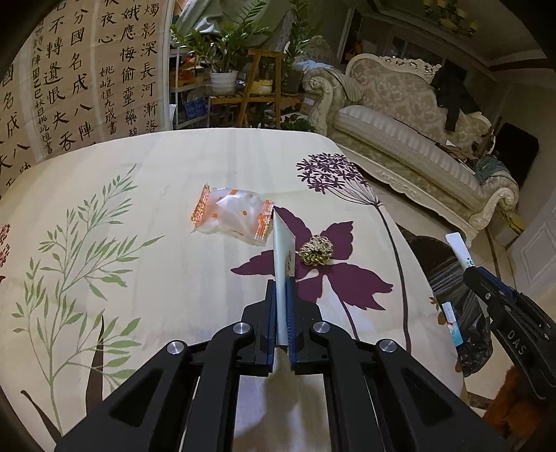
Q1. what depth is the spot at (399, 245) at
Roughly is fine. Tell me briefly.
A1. The spot at (399, 245) sits about 0.21 m away.

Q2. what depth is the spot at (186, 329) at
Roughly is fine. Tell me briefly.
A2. The spot at (186, 329) sits about 0.12 m away.

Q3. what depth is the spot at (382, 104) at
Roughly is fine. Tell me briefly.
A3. The spot at (382, 104) sits about 1.52 m away.

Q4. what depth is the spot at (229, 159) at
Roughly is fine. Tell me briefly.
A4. The spot at (229, 159) sits about 0.27 m away.

